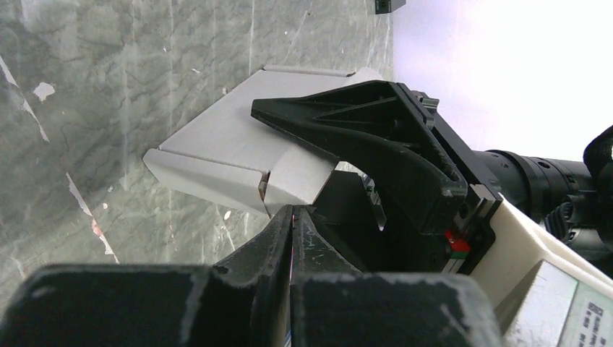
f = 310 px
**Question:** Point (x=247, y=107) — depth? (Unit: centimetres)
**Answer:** The camera is 20.5 cm from point (x=247, y=107).

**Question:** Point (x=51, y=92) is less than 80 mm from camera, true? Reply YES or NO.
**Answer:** NO

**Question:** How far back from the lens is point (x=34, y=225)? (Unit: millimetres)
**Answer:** Approximately 137 mm.

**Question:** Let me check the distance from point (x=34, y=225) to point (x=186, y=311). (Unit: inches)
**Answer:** They're about 6.0 in apart.

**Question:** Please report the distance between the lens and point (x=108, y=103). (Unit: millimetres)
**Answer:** The camera is 158 mm from point (x=108, y=103).

